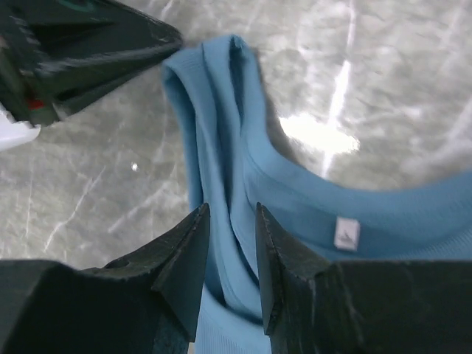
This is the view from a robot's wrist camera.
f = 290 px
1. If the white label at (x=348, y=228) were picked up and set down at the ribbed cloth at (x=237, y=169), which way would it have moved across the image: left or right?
Left.
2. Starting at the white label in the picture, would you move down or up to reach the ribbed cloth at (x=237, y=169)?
Up.
